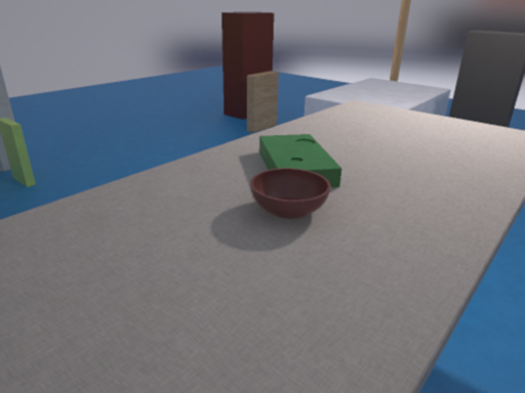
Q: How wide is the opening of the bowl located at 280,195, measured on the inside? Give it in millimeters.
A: 116
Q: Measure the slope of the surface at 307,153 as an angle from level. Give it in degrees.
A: 0
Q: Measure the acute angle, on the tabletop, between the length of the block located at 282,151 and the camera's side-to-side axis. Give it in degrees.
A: 80
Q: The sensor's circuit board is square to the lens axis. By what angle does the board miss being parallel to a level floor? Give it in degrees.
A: 64
